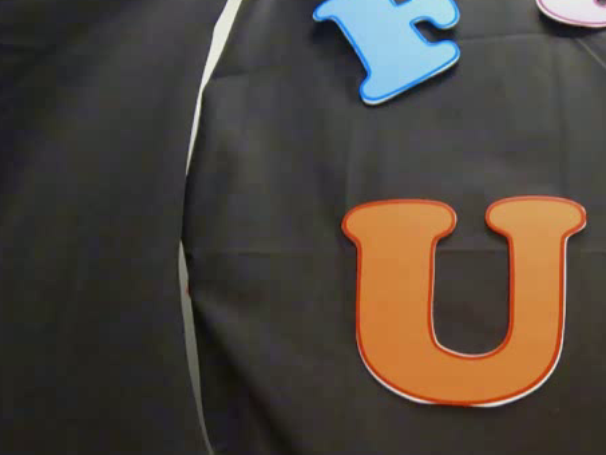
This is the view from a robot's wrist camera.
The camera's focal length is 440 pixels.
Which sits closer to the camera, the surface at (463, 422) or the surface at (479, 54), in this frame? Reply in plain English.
It looks like the surface at (463, 422) is nearer.
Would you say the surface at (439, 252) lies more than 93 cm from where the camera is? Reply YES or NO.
NO
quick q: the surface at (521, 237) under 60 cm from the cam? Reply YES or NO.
YES
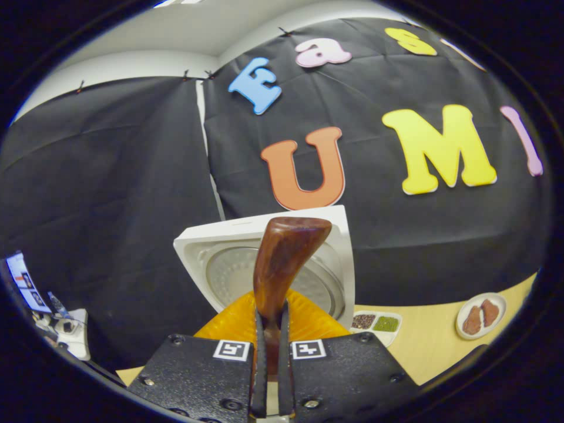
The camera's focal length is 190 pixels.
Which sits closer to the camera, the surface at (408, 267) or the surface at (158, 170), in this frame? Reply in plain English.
It looks like the surface at (408, 267) is nearer.
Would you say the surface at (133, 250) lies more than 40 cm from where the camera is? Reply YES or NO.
YES
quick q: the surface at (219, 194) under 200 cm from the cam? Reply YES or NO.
YES
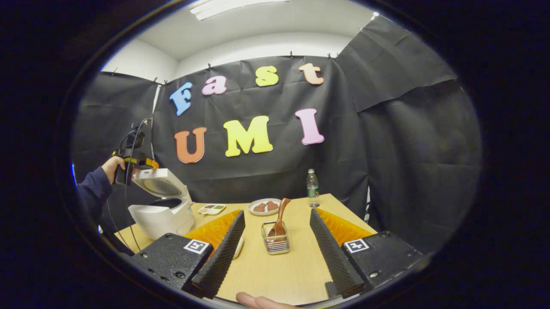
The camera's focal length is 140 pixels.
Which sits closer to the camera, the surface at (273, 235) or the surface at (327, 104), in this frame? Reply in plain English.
It looks like the surface at (273, 235) is nearer.
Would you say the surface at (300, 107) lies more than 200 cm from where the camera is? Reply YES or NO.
NO
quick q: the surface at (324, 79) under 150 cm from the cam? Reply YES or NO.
YES
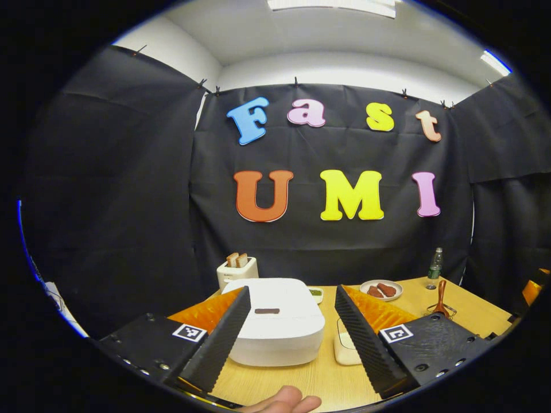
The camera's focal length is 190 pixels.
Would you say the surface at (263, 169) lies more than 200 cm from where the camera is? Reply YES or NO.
NO
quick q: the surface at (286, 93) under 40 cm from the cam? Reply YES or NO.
NO
